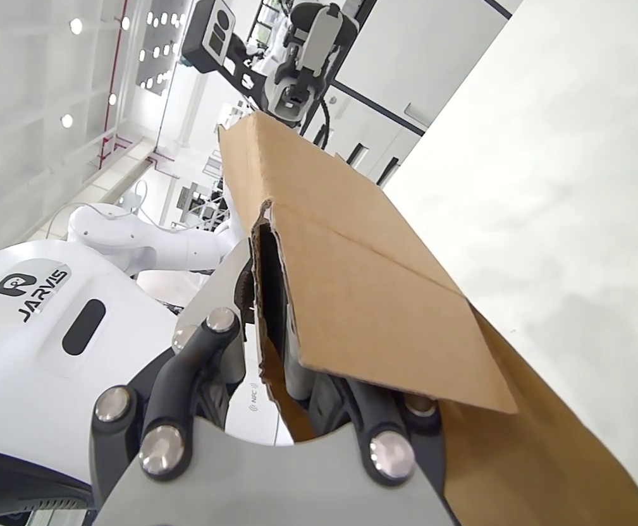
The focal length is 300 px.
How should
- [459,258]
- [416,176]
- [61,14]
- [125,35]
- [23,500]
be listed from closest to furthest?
[23,500]
[459,258]
[416,176]
[61,14]
[125,35]

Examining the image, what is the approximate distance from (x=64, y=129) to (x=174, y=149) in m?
2.051

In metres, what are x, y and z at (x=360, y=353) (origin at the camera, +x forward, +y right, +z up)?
(0.082, 0.010, -0.024)

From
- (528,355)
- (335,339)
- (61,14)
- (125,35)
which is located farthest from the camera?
(125,35)

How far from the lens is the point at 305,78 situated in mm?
289

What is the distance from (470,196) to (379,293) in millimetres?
491

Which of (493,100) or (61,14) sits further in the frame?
(61,14)

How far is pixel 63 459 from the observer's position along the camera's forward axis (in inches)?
9.44

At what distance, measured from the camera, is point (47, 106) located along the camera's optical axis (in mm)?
3724

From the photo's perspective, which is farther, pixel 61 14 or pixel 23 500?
pixel 61 14

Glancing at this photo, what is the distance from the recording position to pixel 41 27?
3157 millimetres

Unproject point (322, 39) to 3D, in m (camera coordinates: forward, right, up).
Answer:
(0.263, 0.002, 0.202)

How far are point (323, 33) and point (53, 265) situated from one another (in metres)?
0.365

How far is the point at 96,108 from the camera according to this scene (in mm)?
4749

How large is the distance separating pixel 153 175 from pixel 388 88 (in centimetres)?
619.9

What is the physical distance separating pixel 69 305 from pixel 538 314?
0.516m

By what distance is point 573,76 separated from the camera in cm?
42.1

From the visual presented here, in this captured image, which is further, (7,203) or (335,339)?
(7,203)

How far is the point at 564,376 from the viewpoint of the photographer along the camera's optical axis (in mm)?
327

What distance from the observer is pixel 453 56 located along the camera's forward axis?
31.97 inches

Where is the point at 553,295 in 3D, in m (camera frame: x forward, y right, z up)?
(0.364, 0.264, -0.038)

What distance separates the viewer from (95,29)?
13.294 ft

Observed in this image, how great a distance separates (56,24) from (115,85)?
63.79 inches
